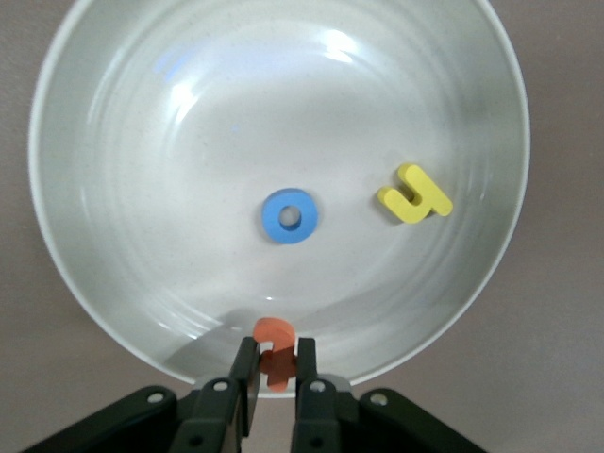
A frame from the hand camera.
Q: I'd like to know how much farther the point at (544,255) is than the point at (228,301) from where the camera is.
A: 3 centimetres
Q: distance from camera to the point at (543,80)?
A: 17 centimetres
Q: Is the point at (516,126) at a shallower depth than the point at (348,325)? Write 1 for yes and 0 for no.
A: 1
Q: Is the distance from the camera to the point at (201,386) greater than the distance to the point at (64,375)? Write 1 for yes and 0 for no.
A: 0
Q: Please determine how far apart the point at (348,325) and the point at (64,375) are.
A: 15 centimetres
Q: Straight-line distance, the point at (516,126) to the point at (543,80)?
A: 4 centimetres
